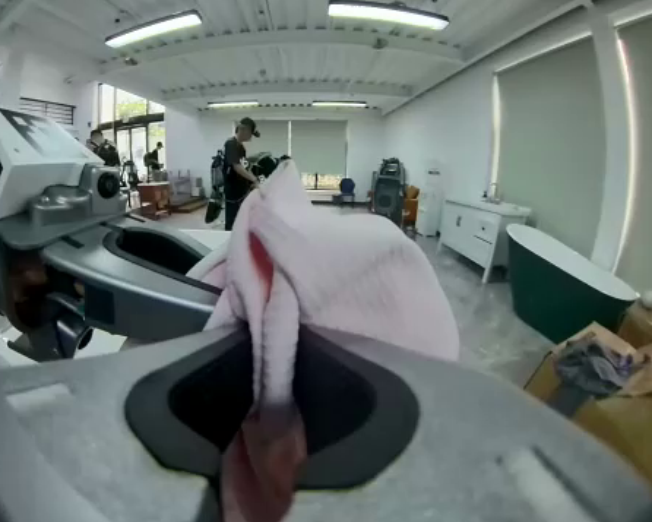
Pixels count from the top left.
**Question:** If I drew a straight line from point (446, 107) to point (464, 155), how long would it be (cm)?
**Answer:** 93.6

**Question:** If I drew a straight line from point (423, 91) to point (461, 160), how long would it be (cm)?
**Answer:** 156.5

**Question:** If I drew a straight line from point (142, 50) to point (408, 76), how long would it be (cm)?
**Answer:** 444.2

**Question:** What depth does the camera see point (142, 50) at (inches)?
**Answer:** 58.1

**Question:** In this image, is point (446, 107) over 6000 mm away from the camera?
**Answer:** No.

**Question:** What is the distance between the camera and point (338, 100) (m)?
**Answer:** 4.013

